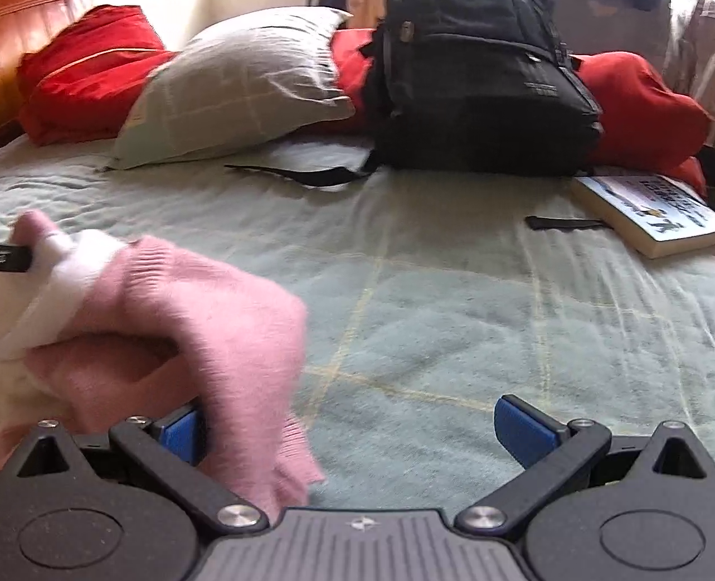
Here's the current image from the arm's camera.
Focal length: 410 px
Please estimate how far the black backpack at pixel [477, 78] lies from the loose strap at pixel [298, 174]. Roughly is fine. 268 millimetres
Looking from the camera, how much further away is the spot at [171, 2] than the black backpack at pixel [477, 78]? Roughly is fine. 1249 millimetres
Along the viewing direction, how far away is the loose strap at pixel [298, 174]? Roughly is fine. 543 millimetres
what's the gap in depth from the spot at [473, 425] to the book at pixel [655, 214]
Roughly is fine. 223 millimetres
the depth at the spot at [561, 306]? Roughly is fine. 359 millimetres
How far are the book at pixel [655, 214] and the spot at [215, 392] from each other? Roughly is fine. 617 millimetres
